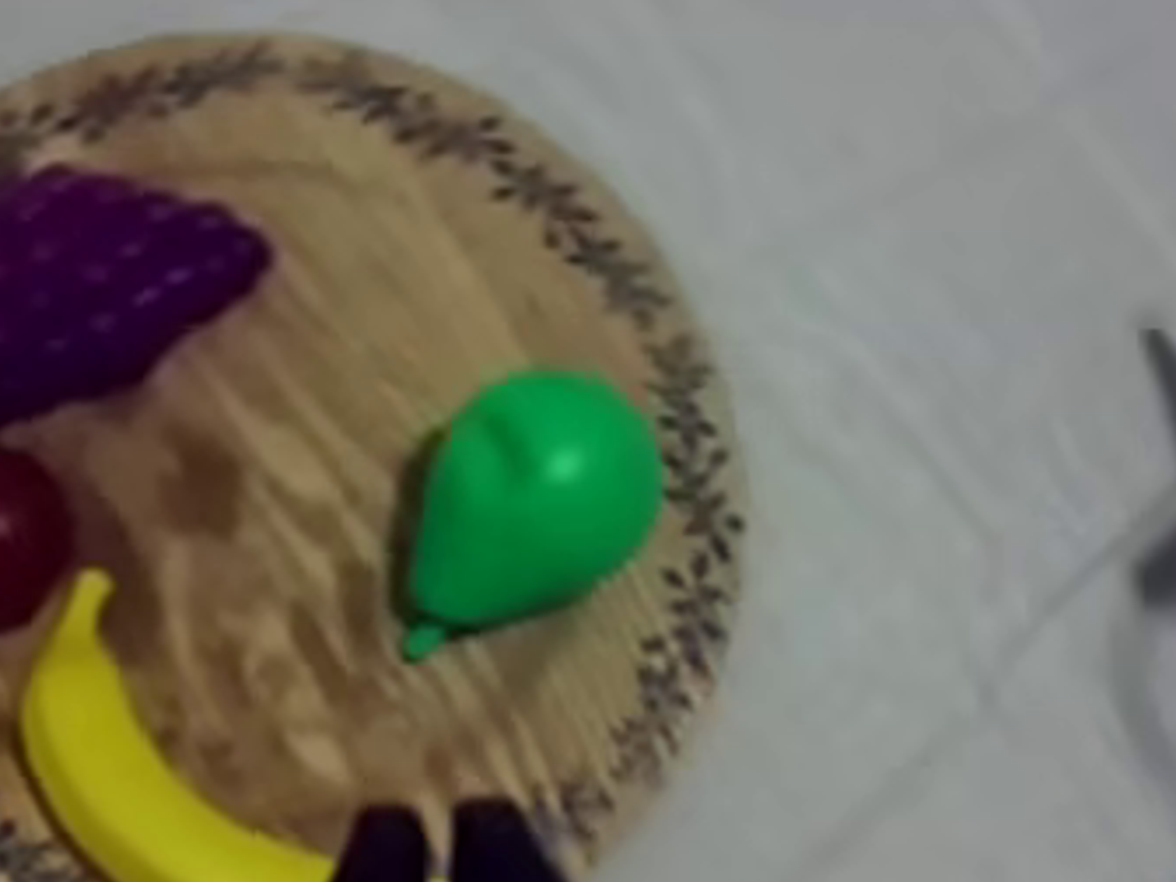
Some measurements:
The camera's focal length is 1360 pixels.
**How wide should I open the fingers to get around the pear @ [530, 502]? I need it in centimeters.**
7.8 centimeters

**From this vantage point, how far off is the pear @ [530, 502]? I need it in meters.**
0.385 meters

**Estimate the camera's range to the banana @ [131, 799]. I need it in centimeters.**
35.9 centimeters

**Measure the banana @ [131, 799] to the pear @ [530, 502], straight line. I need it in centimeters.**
13.9 centimeters

